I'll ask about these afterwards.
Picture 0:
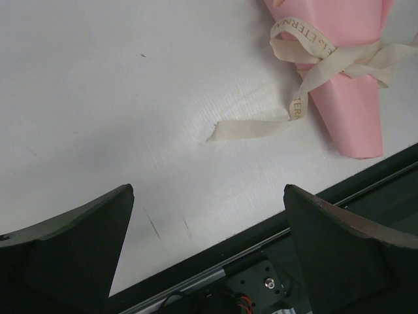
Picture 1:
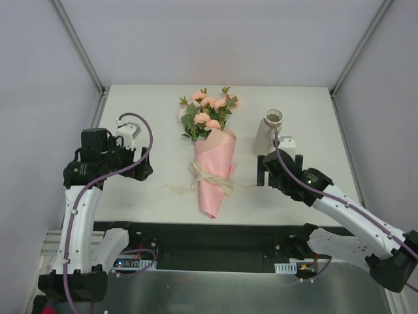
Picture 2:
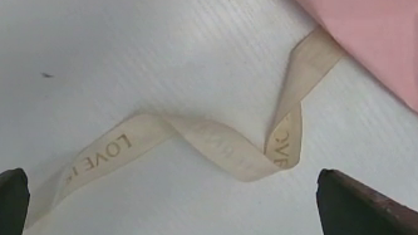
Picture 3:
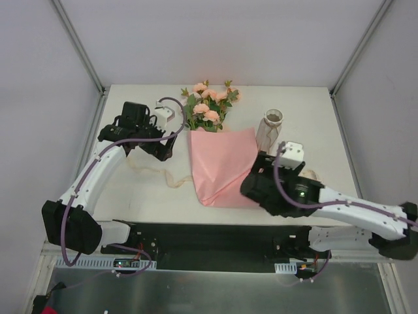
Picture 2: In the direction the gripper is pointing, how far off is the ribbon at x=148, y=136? ~11.2 cm
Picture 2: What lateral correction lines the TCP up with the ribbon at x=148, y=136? left 1.6 cm
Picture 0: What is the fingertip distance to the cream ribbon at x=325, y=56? ~23.5 cm
